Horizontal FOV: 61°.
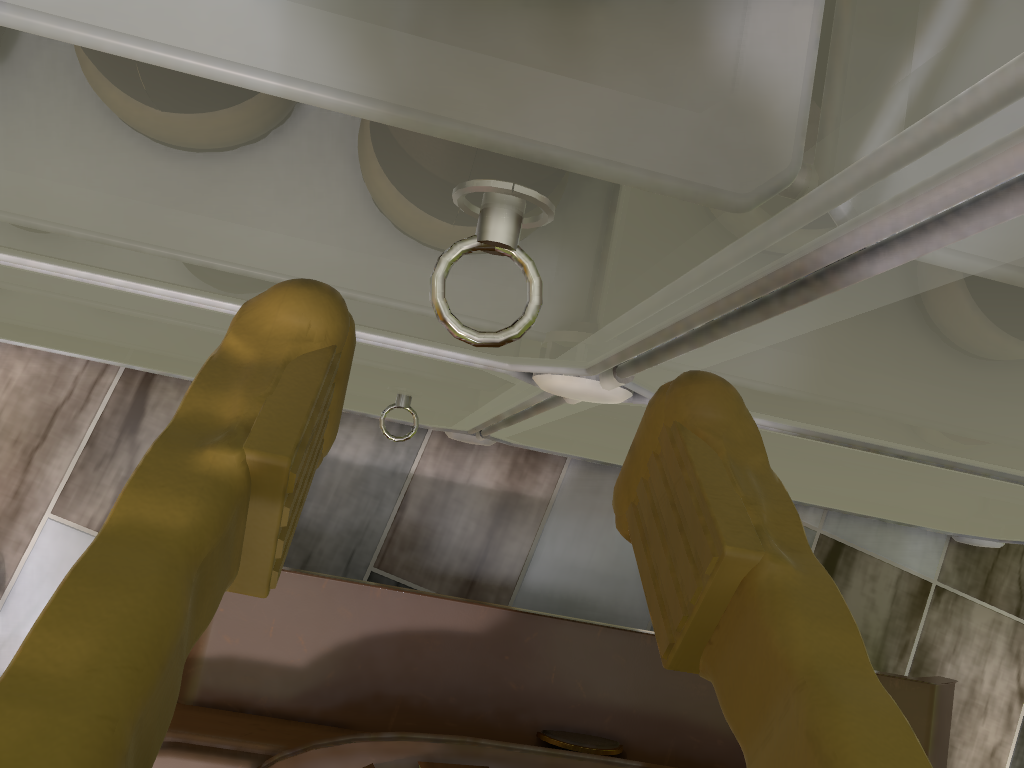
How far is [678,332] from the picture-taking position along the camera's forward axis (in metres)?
0.219

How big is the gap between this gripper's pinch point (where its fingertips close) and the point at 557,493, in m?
0.544

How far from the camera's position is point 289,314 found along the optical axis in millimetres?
117

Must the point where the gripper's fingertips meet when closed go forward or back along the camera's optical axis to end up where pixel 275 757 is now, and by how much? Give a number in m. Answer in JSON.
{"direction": "forward", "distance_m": 0.293}

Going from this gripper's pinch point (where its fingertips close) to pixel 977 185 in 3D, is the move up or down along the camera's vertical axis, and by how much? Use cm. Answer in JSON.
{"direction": "up", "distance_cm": 3.1}

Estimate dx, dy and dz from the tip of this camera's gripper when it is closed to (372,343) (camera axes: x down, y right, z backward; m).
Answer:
(-0.020, -0.049, -0.185)

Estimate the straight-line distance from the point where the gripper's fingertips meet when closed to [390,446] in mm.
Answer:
526

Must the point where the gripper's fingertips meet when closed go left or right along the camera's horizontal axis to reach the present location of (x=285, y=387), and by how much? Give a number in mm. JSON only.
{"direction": "left", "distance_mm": 25}

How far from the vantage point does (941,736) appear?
0.585 m

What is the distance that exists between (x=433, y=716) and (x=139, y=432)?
29.7cm

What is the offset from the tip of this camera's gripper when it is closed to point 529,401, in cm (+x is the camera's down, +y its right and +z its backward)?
(0.4, 1.1, -26.2)

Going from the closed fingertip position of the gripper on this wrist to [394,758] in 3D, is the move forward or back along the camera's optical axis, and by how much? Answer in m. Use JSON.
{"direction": "forward", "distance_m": 0.288}

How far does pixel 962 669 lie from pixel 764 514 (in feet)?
2.385

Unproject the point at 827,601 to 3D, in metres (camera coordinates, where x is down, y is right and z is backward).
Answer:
(0.026, 0.037, -0.101)

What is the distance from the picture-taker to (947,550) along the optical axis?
726 mm

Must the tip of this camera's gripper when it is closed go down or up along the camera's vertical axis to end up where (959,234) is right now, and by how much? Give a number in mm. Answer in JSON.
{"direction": "up", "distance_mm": 27}

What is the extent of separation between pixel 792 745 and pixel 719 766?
0.498 metres

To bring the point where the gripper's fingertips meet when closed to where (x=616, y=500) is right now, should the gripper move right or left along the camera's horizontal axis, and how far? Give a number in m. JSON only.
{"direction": "right", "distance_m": 0.020}

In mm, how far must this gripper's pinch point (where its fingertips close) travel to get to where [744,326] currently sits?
90

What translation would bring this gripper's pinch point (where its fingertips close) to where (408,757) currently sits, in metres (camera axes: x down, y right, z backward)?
(0.180, -0.048, -0.290)
